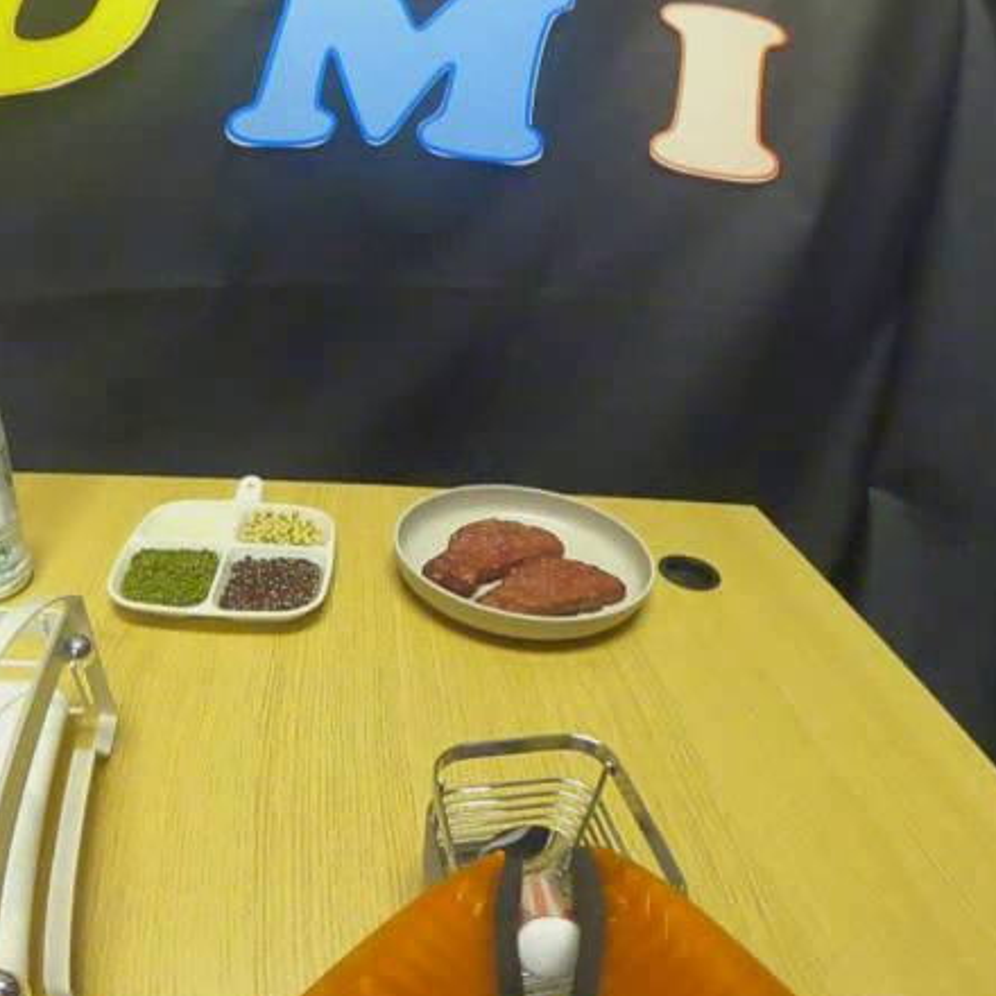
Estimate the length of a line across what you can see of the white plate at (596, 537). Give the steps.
True size ≈ 20.5 cm
Edges: (395, 537), (648, 588)
Size in the image = √((648 - 395)² + (588 - 537)²) = 258 px
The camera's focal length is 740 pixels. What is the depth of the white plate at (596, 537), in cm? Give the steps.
Distance from the camera = focal length × true size / size in the image = 740 × 20.5 / 258 = 58.8 cm
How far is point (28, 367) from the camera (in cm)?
63.4
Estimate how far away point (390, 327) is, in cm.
76.1
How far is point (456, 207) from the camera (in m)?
0.709
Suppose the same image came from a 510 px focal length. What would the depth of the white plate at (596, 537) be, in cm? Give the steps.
Distance from the camera = focal length × true size / size in the image = 510 × 20.5 / 258 = 40.5 cm
